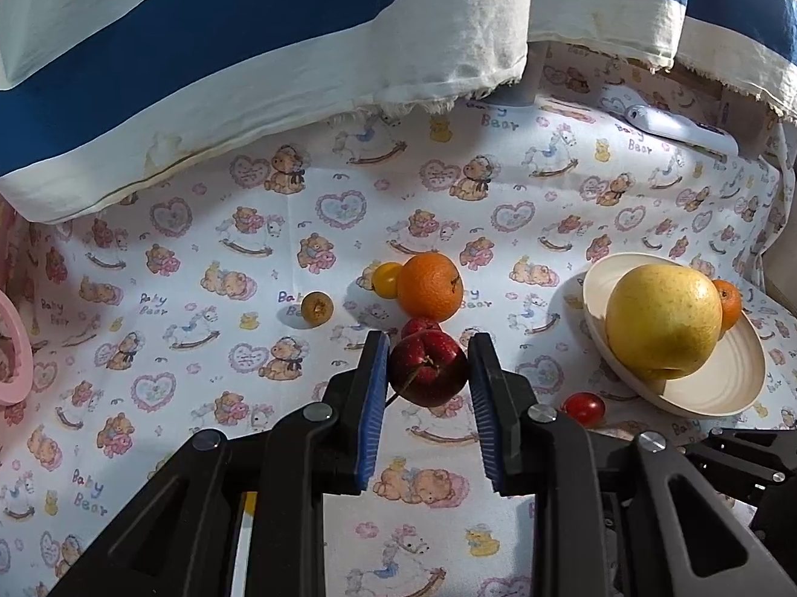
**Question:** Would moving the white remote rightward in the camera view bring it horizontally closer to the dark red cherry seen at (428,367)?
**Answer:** no

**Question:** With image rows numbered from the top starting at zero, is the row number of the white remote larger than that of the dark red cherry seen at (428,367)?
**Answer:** no

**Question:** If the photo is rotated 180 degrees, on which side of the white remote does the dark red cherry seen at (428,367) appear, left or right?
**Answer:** right

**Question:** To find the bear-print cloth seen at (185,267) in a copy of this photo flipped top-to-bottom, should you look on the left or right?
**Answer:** left

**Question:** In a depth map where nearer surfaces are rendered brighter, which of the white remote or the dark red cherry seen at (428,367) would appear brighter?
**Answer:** the dark red cherry

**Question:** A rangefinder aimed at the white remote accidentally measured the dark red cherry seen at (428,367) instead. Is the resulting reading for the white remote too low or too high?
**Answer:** too low

